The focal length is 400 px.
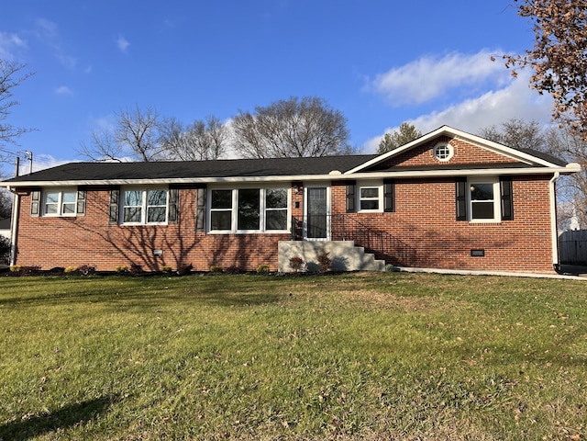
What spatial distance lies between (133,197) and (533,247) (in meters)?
13.0

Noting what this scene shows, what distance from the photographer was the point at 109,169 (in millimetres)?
15828

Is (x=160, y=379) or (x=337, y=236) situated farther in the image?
(x=337, y=236)

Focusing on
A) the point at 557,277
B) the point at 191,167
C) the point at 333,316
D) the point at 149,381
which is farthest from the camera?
the point at 191,167

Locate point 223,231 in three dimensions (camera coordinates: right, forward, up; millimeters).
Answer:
(-2373, 13664, -357)

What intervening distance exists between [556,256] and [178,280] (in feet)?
34.9

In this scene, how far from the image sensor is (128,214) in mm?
14172

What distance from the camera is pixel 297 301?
7.09m

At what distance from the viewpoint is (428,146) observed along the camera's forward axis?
12773 mm

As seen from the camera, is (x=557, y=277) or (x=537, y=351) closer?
(x=537, y=351)

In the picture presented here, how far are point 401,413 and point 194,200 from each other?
11721 millimetres

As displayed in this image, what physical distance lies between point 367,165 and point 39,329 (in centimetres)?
967

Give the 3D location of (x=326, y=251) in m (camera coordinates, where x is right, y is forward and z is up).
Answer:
(0.98, 12.11, -0.92)

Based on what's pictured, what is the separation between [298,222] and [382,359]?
9.30 metres

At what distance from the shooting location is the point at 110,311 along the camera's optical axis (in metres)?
6.51

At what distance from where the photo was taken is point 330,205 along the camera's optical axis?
13.2 meters

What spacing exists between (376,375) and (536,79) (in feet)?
14.7

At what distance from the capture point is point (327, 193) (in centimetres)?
1328

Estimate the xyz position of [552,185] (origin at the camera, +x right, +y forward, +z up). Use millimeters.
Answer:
(7655, 11938, 1043)

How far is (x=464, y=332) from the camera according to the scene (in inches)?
197

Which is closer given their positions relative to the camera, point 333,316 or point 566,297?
point 333,316

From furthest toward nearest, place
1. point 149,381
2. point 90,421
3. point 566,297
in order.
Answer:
point 566,297, point 149,381, point 90,421

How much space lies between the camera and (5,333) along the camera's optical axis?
535cm
